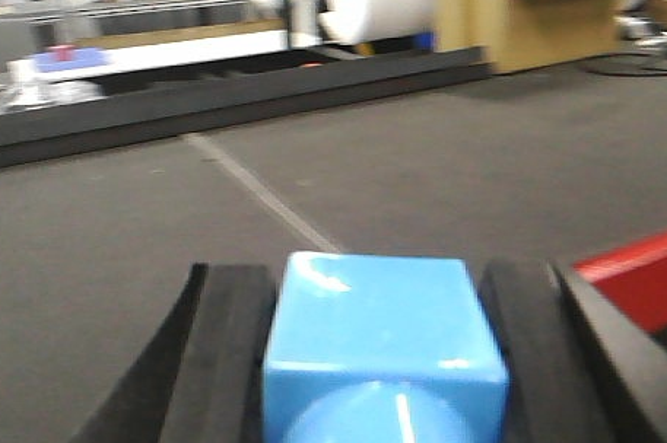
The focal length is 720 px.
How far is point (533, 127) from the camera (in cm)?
130.6
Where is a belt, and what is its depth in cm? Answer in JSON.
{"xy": [83, 232], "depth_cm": 97.6}
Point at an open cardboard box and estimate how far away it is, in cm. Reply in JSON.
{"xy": [536, 6], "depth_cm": 173.9}
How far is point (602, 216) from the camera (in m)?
0.92
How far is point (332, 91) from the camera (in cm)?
159.3
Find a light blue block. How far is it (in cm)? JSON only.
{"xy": [381, 354], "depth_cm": 8.9}
